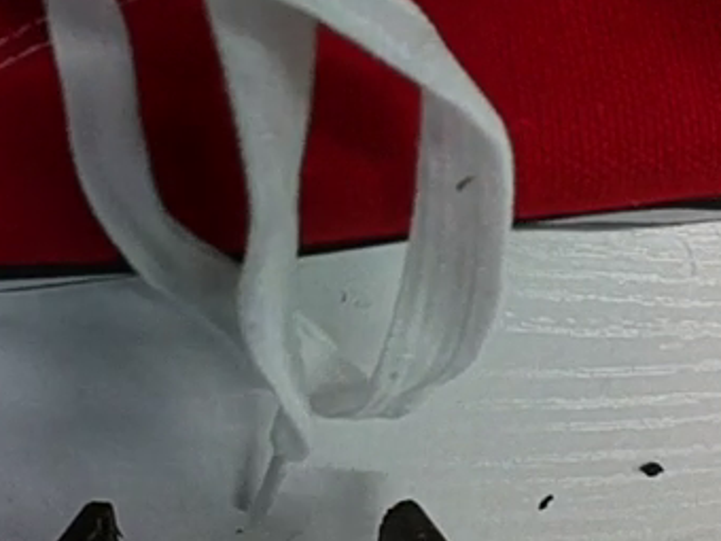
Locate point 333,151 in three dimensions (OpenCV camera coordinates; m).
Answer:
(-0.003, -0.013, 0.076)

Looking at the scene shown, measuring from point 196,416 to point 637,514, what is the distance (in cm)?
7.5

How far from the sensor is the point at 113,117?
7.0 centimetres

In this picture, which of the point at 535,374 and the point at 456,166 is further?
the point at 535,374

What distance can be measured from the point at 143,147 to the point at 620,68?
0.164 feet

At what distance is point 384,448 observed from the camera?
0.368 ft

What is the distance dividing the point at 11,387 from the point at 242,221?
0.211ft

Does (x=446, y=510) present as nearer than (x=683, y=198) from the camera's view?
No

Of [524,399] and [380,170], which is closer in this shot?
[380,170]

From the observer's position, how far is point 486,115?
0.204 ft

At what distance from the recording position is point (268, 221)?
2.79 inches

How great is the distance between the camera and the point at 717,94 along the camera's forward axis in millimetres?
67

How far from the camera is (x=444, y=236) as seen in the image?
0.240 ft

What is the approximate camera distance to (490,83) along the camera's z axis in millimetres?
72

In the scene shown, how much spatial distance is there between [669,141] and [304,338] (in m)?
0.06

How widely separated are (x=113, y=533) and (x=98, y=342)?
0.04 meters

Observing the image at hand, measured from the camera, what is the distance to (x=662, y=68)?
6.8 centimetres

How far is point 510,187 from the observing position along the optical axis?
0.07m

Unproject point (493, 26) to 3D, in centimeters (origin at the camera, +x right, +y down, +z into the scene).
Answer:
(1.4, -2.4, 7.0)

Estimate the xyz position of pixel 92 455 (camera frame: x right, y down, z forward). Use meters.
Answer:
(-0.044, 0.032, 0.115)
